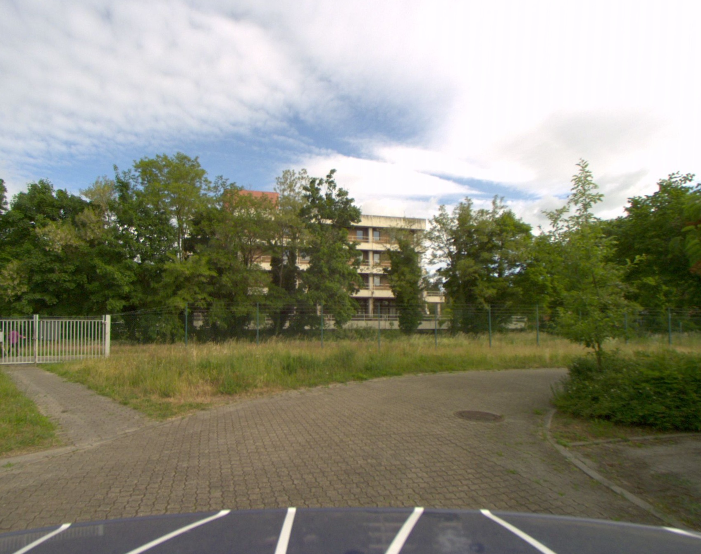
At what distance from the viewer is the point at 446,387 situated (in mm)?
10362

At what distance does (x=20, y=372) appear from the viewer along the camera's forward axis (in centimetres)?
1175

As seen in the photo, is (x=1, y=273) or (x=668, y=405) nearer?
(x=668, y=405)

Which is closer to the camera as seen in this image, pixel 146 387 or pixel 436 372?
pixel 146 387

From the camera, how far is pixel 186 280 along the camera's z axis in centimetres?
2455

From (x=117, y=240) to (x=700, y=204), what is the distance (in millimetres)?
27121

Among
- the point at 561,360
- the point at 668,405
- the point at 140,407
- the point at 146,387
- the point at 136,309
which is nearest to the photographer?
the point at 668,405

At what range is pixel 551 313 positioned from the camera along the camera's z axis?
7.45 meters

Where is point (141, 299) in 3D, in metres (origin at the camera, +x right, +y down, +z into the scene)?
(-14.06, 1.43, 23.29)

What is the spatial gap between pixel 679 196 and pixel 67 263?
28969mm

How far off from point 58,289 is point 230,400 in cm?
2179

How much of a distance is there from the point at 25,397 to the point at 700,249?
36.6 feet

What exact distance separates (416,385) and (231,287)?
17.0 m

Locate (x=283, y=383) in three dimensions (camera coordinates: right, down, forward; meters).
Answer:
(-1.71, 2.65, 9.01)

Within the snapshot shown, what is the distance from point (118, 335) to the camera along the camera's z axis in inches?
1055

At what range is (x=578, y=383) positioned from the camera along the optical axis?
7.11 metres

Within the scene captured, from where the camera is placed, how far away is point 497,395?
9.42 m

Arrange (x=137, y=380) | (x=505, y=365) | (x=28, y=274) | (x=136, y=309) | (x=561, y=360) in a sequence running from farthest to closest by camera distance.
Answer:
1. (x=136, y=309)
2. (x=28, y=274)
3. (x=561, y=360)
4. (x=505, y=365)
5. (x=137, y=380)

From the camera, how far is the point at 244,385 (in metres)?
8.19

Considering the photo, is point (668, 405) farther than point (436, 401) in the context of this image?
No

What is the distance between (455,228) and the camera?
3888 cm

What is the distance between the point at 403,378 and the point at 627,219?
6.50 metres

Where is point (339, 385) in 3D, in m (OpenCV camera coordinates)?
(-0.35, 2.86, 9.72)
